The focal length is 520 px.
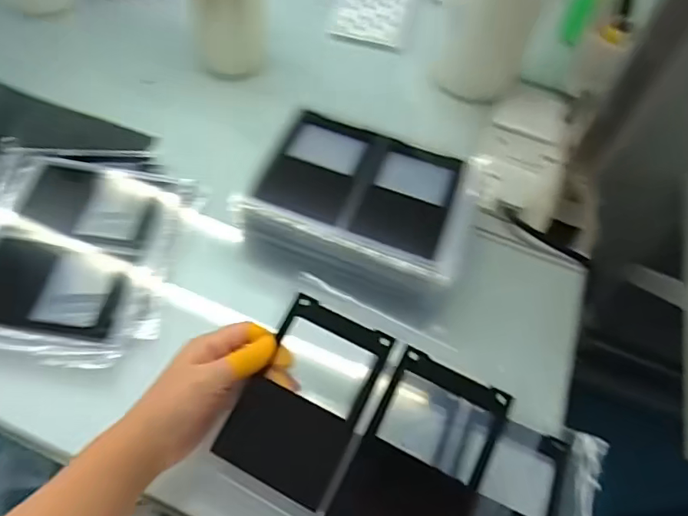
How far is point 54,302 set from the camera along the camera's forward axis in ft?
1.54

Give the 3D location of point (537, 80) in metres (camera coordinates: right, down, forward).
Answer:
(0.319, -0.293, 0.856)

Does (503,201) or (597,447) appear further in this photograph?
(503,201)

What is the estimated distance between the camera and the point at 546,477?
1.420 feet

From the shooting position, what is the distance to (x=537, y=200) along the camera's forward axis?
61.9cm

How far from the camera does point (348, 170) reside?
1.795ft

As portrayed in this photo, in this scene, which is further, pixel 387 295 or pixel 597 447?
pixel 387 295

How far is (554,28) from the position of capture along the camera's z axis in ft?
2.67

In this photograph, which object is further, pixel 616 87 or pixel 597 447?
pixel 616 87

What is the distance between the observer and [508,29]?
660 millimetres

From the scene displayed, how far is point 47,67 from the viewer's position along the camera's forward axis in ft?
2.90

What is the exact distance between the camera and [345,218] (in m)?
0.51

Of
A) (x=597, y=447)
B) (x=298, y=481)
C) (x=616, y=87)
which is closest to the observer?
(x=597, y=447)

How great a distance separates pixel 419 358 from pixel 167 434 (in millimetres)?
191

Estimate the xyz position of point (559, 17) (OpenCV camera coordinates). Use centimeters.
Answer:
(33.2, -37.1, 80.2)

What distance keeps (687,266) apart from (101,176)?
0.71 meters

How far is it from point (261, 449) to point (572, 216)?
424mm

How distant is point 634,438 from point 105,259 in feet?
4.01

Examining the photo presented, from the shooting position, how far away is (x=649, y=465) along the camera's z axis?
114.6cm

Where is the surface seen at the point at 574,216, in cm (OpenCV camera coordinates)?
(26.6, -4.8, 59.9)

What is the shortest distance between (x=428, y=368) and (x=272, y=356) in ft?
0.40

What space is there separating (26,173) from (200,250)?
204 millimetres

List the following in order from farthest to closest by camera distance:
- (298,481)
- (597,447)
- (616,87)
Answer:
(616,87) → (298,481) → (597,447)
